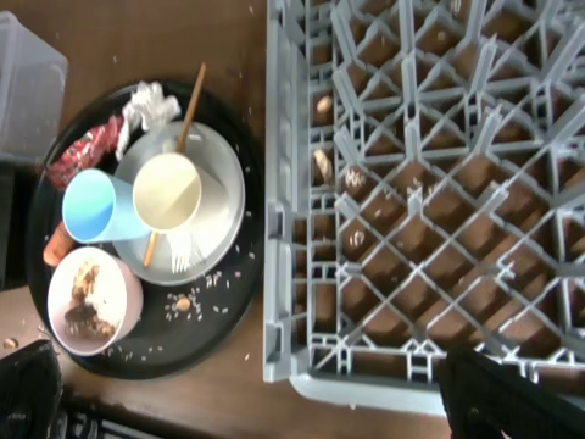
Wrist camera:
1. left/right distance from the fingertips to the round black tray seen at (166,345)
I need it in m. Roughly is fine.
0.09 left
2. How far does the hand need to go straight ahead to be even with the round black tray seen at (166,345) in m? Roughly is fine. Leave out the unit.
0.28
